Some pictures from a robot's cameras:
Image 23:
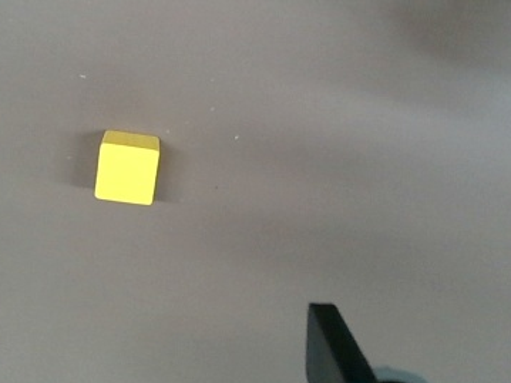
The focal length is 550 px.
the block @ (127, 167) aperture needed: 0.051 m.
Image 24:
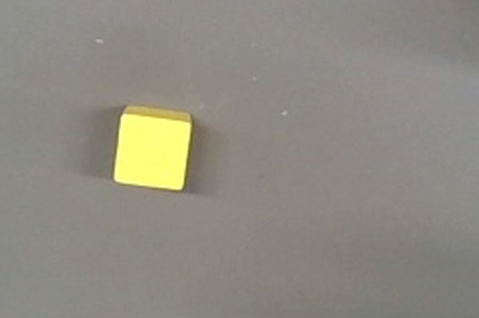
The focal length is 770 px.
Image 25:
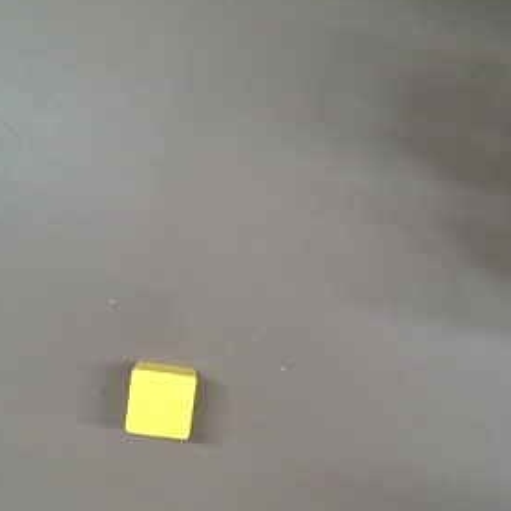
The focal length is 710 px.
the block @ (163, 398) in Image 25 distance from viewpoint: 0.538 m.
